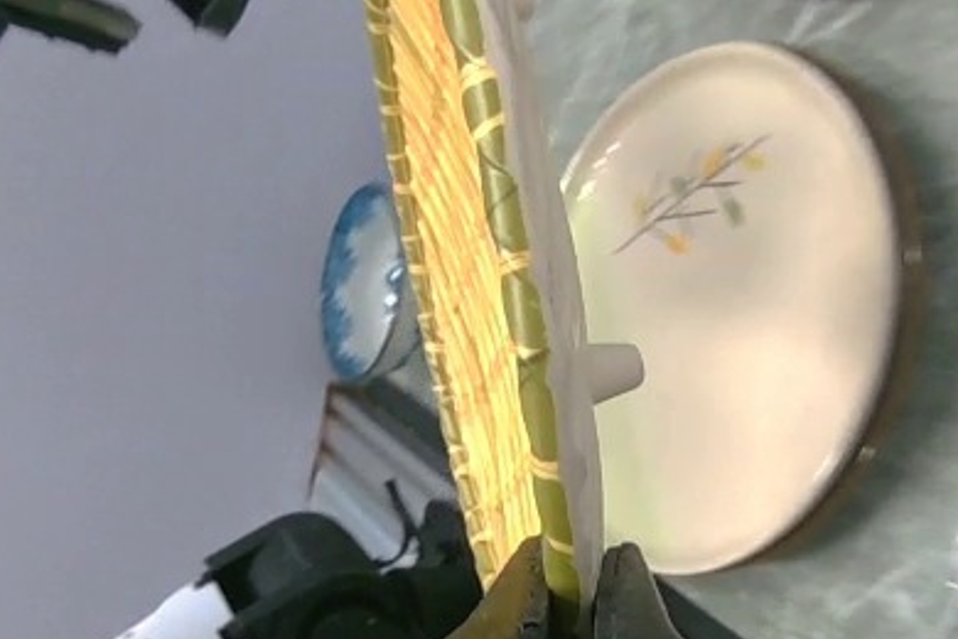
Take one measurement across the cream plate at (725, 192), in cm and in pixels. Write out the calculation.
Physical size ≈ 19.6 cm
Edge pixels: (711, 46), (772, 542)
Size in pixels = √((772 - 711)² + (542 - 46)²) = 500 px
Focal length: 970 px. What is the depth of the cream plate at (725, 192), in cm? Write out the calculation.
Depth = focal length · physical size / size in pixels = 970 · 19.6 / 500 = 38.0 cm
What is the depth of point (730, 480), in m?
0.368
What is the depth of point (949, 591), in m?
0.325
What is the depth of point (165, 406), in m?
0.677
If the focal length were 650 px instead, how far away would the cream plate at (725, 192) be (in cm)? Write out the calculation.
Depth = focal length · physical size / size in pixels = 650 · 19.6 / 500 = 25.5 cm
